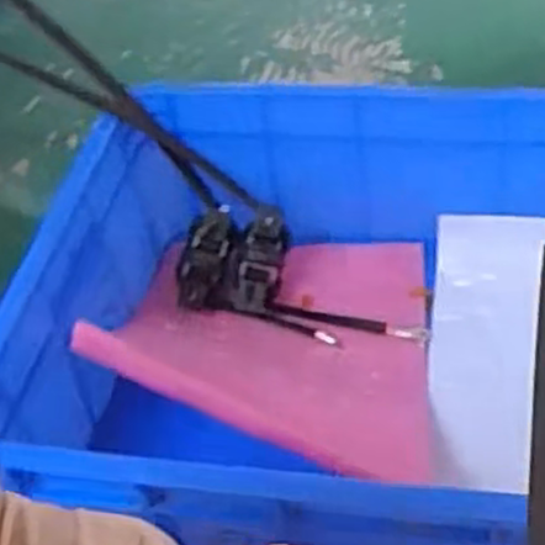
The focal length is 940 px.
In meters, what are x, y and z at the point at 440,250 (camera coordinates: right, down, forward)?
(0.172, -0.022, 0.956)

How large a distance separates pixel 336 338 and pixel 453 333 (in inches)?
4.44

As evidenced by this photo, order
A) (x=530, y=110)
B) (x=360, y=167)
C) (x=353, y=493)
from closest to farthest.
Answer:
(x=353, y=493)
(x=530, y=110)
(x=360, y=167)

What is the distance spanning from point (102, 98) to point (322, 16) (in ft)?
6.38

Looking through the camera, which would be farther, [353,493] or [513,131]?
[513,131]

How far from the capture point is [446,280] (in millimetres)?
955

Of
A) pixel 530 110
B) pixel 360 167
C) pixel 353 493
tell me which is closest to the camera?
pixel 353 493

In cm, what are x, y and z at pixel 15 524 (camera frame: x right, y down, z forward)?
(-11.4, 11.2, 43.8)

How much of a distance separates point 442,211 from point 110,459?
46.7 cm

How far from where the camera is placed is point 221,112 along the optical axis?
3.008 feet

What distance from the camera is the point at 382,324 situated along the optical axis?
36.32 inches

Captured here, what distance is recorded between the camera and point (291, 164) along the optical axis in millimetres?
956

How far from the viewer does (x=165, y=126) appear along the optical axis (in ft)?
3.09

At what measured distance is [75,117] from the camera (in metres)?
2.45

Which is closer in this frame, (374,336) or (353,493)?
(353,493)

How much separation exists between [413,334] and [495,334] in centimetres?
7.7

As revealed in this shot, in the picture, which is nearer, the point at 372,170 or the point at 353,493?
the point at 353,493

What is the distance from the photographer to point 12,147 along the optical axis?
2430mm

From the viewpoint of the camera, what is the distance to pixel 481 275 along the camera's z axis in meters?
0.94

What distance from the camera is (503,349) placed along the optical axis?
0.88 metres

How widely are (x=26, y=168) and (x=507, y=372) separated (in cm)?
177.9

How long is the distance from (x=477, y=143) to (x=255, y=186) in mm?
239

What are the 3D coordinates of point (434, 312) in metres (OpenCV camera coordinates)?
(0.159, 0.039, 0.918)
